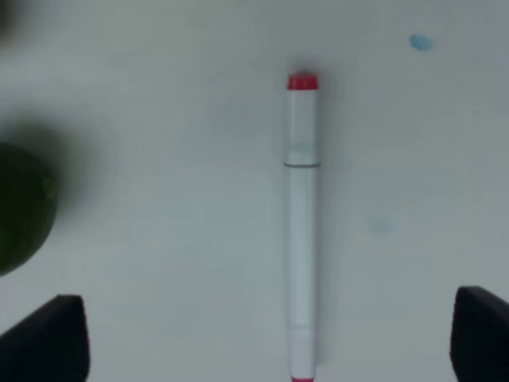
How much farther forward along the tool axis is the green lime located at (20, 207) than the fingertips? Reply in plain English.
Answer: Moving straight along its axis, the tool tip reaches the level of the green lime located at (20, 207) after 7.2 centimetres.
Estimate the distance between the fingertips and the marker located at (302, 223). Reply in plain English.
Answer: Measured from the fingertips, the marker located at (302, 223) is 9.8 centimetres away.
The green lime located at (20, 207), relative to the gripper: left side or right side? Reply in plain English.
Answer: Measured against the claw, the green lime located at (20, 207) lies left.
